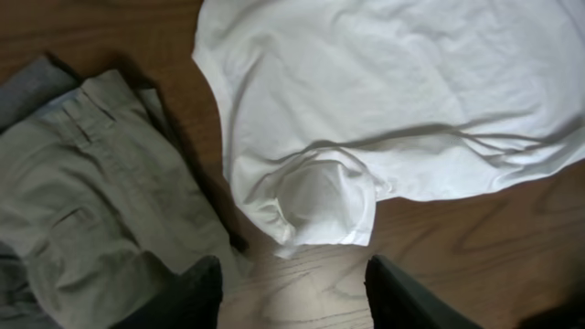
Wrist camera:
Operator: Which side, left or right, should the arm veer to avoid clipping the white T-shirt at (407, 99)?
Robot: left
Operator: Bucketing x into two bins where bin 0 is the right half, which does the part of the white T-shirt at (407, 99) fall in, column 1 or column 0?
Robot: column 0
